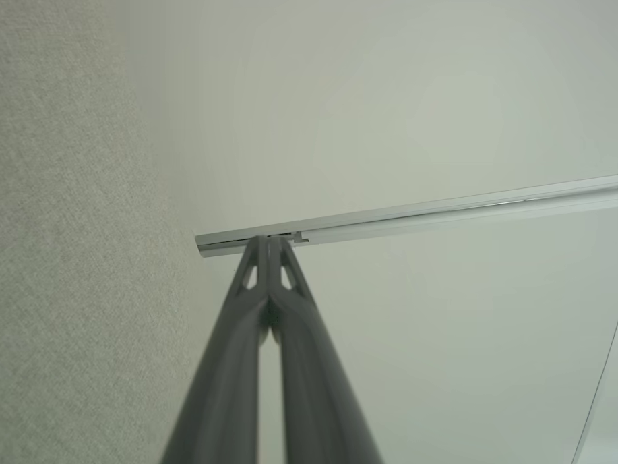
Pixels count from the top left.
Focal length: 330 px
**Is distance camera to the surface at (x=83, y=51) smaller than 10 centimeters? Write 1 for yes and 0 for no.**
0

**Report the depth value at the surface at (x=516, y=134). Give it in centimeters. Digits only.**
67.4

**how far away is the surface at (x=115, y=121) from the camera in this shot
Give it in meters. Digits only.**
0.263

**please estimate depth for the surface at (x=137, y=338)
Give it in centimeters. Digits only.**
24.4

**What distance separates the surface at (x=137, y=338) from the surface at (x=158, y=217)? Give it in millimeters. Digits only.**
119

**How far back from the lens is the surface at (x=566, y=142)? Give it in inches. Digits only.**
27.1

